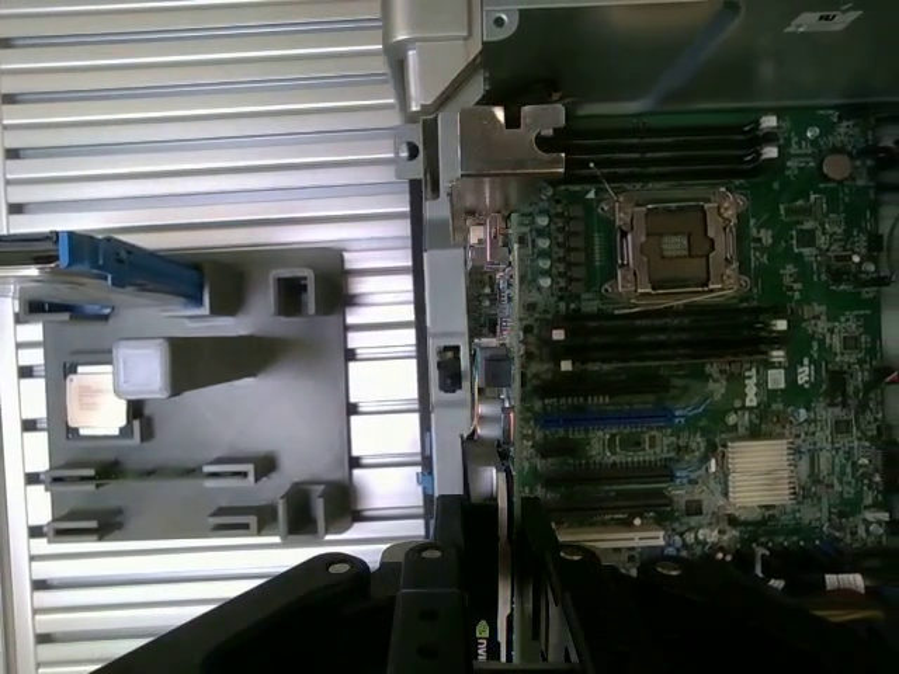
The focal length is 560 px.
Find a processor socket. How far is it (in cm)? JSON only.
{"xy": [676, 235], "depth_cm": 37.6}
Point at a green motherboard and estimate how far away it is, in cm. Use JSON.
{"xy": [694, 281], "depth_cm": 37.6}
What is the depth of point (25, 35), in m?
0.395
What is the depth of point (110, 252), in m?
0.264
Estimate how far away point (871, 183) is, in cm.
37.8
